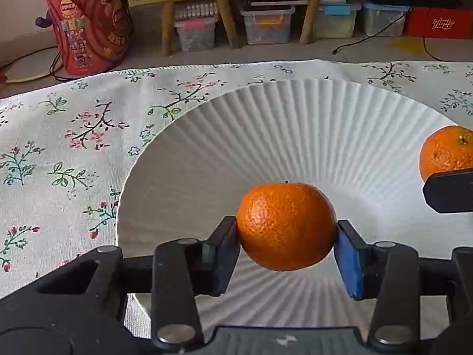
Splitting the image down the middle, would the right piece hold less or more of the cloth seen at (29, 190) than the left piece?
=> Less.
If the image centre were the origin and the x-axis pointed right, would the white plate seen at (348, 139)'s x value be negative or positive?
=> Positive.
